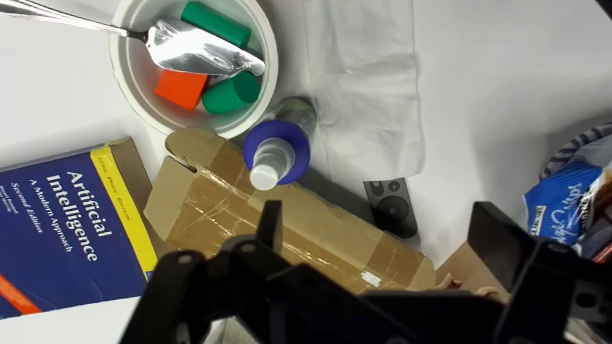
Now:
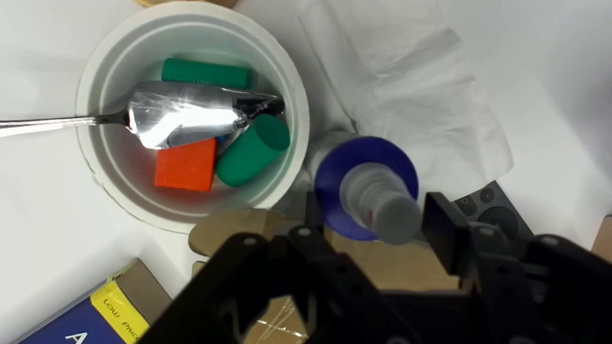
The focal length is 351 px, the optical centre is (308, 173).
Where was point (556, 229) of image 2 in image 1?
[437, 229]
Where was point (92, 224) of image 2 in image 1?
[104, 101]
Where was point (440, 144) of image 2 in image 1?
[373, 137]
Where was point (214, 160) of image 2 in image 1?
[202, 90]
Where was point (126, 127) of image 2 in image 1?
[145, 44]
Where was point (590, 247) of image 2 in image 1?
[454, 249]
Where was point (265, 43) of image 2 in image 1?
[260, 22]
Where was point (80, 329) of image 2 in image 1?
[77, 170]
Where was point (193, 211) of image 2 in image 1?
[176, 121]
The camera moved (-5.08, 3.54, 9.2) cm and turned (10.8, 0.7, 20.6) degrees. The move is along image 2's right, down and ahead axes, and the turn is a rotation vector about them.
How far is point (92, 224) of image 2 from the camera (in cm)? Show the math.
In image 1: (104, 101)
Lens distortion: small
With the camera's turn undone = (104, 101) rotated by (-10.8, -0.7, -20.6) degrees = (98, 244)
Disparity in y = 244 − 224 = 20 px
Pixels from centre = 244 − 173 = 71 px
Depth = (focal length × move down − pixels from centre × move ahead) ÷ disparity = (351 × 3.54 − 71 × 9.2) ÷ 20 = (1242.54 − 653.2) ÷ 20 = 589.34 ÷ 20 = 29.5 cm
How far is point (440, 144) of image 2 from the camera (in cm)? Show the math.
In image 1: (373, 137)
Lens distortion: small
With the camera's turn undone = (373, 137) rotated by (-10.8, -0.7, -20.6) degrees = (363, 182)
Disparity in x = 363 − 440 = -77 px
Pixels from centre = 363 − 308 = 55 px
Depth = (focal length × move right − pixels from centre × move ahead) ÷ disparity = (351 × (-5.08) − 55 × 9.2) ÷ (-77) = (-1783.08 − 506) ÷ (-77) = -2289.08 ÷ (-77) = 29.7 cm
